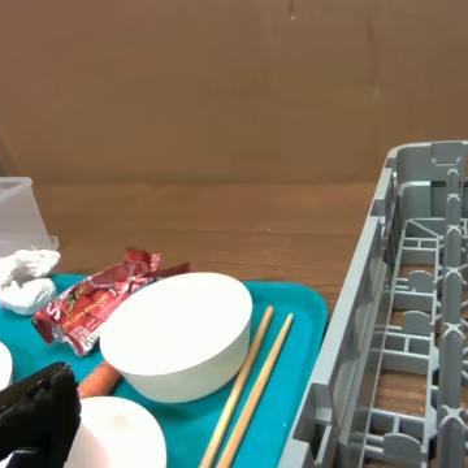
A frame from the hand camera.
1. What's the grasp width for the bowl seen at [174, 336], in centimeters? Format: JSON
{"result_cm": 11.2}
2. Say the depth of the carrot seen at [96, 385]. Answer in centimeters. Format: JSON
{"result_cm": 31.9}
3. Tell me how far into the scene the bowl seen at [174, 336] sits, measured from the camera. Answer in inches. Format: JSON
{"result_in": 12.9}
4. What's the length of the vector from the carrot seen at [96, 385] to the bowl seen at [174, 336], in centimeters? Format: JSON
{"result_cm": 6.8}
